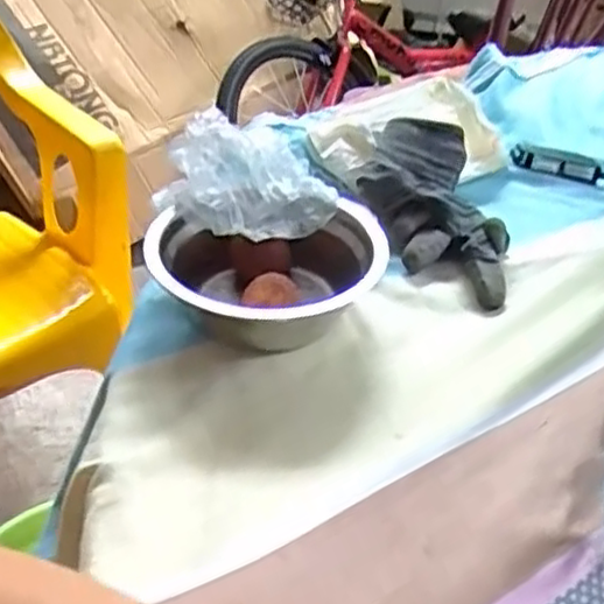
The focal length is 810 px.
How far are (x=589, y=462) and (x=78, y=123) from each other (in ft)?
3.358

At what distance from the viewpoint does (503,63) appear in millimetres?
782

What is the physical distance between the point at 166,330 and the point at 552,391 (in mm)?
221

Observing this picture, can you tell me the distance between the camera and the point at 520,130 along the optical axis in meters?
0.709

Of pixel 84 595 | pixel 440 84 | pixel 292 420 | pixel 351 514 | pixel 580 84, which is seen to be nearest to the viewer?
pixel 84 595

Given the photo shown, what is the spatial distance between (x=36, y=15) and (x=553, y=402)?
2.167 m

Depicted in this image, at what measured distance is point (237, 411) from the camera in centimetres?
42.6

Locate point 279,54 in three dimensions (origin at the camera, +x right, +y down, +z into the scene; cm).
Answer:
(-6.2, -67.4, 216.2)

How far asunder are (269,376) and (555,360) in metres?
0.163

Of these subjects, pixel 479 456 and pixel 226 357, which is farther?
pixel 226 357

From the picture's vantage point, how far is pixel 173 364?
0.453 meters

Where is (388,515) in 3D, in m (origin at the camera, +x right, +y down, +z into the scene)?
(0.040, 0.097, 0.371)

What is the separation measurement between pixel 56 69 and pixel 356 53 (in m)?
0.872

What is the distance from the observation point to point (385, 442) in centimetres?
40.9

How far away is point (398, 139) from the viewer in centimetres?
59.4

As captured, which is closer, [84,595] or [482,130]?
[84,595]

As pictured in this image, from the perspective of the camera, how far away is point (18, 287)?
48.13 inches

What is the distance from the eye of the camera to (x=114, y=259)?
127.4 cm

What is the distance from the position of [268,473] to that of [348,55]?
2.037 metres

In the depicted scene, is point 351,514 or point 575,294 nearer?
point 351,514

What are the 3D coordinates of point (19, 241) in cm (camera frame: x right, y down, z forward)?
(-44.4, -9.5, 127.5)

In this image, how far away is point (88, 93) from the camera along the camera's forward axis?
6.668ft

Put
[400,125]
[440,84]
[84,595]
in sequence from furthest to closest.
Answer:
[440,84]
[400,125]
[84,595]
